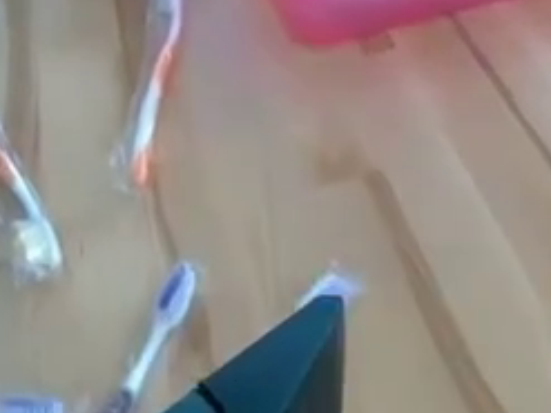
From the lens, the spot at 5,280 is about 37.6 cm away.
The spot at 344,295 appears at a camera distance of 34.7 cm.
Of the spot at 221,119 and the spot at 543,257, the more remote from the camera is the spot at 221,119.
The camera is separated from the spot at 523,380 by 30.7 cm.
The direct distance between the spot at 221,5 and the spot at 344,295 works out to 24.9 cm.
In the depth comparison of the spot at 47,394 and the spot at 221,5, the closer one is the spot at 47,394.
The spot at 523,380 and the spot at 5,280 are 25.0 cm apart.
